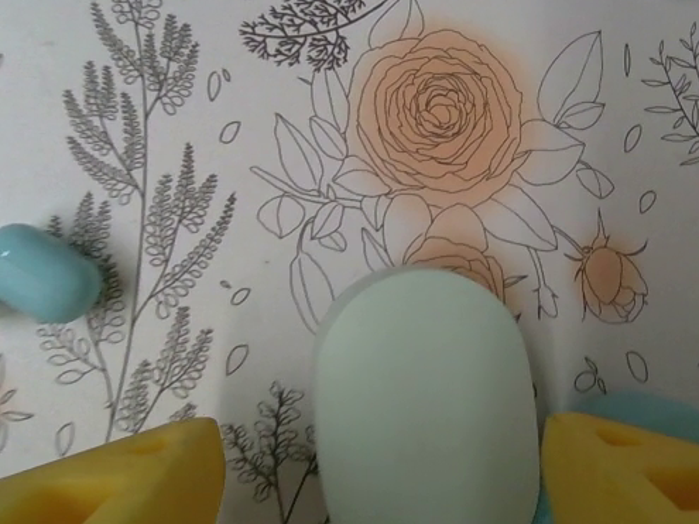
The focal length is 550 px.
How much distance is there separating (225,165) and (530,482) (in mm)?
86

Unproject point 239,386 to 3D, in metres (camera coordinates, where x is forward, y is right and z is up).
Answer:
(0.119, -0.023, -0.026)

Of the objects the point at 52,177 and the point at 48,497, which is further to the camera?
the point at 52,177

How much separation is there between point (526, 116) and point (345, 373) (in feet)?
0.235

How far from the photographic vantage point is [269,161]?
0.386 ft

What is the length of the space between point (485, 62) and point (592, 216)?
4.4 cm

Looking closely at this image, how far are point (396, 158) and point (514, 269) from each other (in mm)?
37

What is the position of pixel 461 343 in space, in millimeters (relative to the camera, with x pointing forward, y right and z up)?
(102, 21, -15)

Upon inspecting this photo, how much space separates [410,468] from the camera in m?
0.099

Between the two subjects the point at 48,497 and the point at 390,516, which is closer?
the point at 48,497

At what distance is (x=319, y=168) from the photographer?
119 mm

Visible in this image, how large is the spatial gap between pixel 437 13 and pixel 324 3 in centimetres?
2.6

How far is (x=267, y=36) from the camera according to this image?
0.117 meters

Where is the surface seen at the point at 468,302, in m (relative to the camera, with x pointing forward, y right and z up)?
(0.104, 0.022, -0.008)

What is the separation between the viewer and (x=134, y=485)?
7.2 cm

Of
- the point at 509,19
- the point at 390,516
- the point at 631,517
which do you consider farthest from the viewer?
the point at 509,19

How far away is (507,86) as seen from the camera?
0.123m

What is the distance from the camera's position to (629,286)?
12.9cm

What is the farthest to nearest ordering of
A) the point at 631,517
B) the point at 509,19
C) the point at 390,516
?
the point at 509,19 > the point at 390,516 > the point at 631,517

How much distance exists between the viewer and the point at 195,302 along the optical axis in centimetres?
11.7

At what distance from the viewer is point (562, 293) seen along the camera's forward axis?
4.99 inches

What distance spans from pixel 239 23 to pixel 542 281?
89 millimetres

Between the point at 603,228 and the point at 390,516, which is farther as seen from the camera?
the point at 603,228
